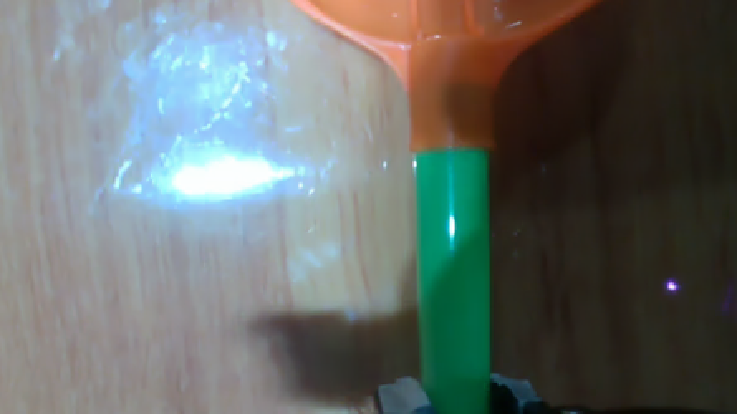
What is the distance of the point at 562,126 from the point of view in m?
0.246

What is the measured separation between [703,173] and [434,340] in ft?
0.429

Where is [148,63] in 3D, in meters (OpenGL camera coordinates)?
(-0.069, 0.045, -0.235)

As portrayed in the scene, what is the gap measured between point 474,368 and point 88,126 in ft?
0.477

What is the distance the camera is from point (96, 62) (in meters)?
0.234

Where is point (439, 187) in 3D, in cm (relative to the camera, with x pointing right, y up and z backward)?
(1.5, 0.4, -16.5)

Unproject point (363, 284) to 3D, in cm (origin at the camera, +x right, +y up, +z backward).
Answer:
(-0.2, -2.6, -24.7)

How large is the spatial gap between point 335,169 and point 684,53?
0.116 m

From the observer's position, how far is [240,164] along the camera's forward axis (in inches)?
9.46

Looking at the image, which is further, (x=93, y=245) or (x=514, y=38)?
(x=93, y=245)

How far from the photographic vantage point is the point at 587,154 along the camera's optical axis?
247 millimetres

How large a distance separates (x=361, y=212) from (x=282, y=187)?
27 millimetres

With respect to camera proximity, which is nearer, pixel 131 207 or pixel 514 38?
pixel 514 38

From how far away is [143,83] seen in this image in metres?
0.235

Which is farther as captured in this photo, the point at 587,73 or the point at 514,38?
the point at 587,73

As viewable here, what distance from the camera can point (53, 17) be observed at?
9.10 inches

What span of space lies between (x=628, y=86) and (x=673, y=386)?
0.101 metres

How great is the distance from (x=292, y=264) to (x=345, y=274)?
0.058 ft

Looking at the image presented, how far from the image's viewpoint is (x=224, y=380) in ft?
0.814

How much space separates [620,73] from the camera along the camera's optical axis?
24.5 cm

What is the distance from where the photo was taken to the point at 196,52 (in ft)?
0.772
